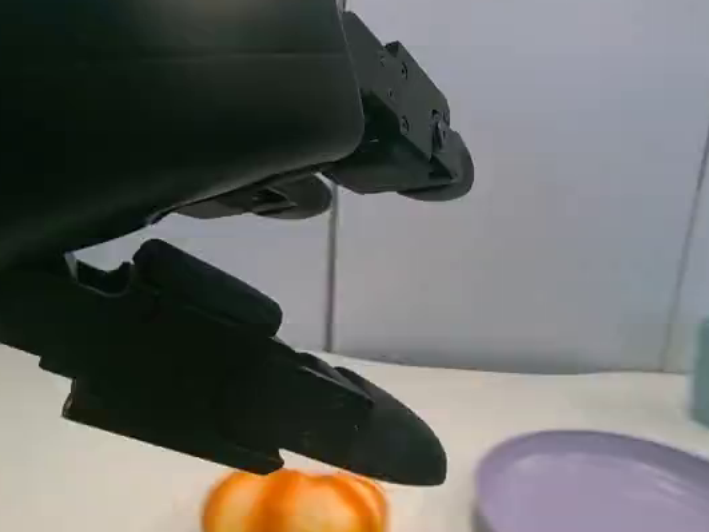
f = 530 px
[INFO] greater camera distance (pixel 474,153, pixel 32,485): pixel 474,153
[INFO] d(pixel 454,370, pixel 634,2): 394 mm
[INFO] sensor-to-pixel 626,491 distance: 357 mm
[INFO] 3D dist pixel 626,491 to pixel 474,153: 328 mm
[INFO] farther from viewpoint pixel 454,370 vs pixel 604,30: pixel 454,370
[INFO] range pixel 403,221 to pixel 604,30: 257 mm
